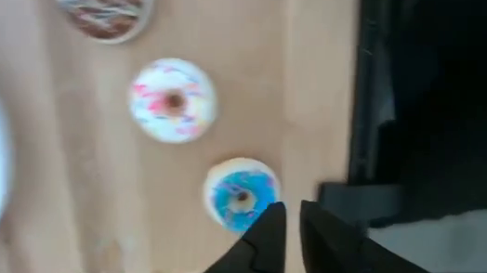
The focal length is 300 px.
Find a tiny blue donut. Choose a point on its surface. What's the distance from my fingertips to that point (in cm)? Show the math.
Where the fingertips would meet: pixel (289, 208), depth ≈ 11.0 cm
Tiny blue donut: pixel (242, 187), depth ≈ 18.3 cm
Forward = object depth − fingertip depth = 18.3 − 11.0 = 7.3 cm
Right of the fingertips ≈ -2.2 cm
Down from the fingertips ≈ 0.0 cm
Straight-line distance = √(forward² + right² + down²) = √(7.3² + (-2.2)² + 0.0²) = 7.6 cm
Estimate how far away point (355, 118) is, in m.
0.202
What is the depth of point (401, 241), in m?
0.228
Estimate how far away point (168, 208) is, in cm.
20.4
